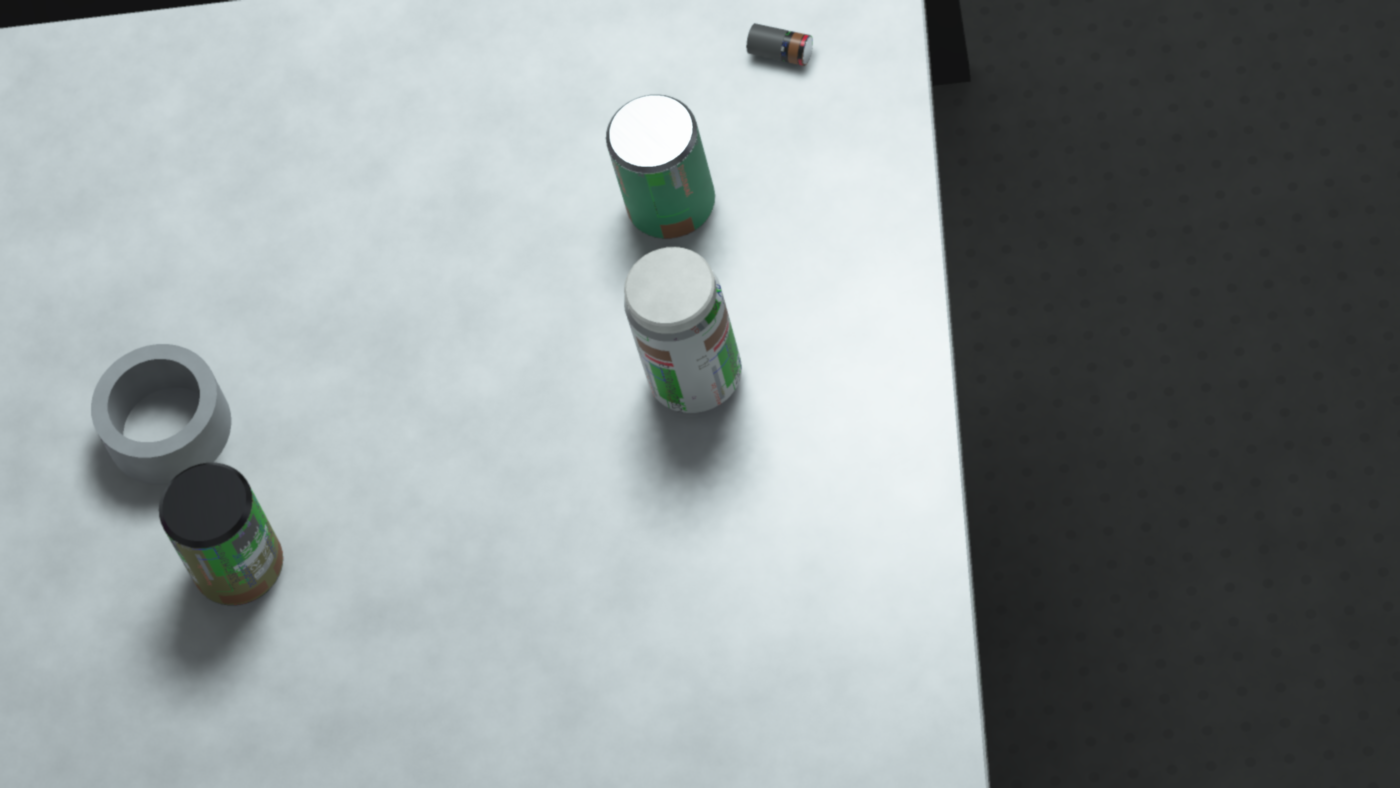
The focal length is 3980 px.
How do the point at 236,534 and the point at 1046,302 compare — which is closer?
the point at 236,534

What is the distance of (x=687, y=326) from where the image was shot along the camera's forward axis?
9.988 feet

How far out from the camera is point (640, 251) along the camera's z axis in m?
3.24

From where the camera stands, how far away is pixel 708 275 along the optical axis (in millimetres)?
3054

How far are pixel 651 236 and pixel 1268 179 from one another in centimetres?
94.5

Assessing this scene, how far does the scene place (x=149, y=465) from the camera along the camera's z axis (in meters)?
3.17

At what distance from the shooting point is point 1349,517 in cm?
377.2

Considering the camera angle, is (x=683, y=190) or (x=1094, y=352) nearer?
(x=683, y=190)

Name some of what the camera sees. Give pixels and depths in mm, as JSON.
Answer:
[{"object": "battery", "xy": [779, 44], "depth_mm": 3288}, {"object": "can", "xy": [221, 533], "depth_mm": 3043}]

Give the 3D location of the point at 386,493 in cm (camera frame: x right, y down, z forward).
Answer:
(-24.9, 7.9, 316.6)

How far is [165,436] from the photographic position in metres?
3.22

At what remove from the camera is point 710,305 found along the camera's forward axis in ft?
10.00

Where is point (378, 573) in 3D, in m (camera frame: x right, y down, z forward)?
(-0.253, 0.141, 3.132)

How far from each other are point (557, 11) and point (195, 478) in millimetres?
558

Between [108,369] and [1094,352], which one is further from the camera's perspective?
[1094,352]

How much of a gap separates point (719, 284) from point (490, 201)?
0.963ft

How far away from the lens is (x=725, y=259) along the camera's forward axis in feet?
10.58

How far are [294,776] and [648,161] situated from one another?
0.56 m
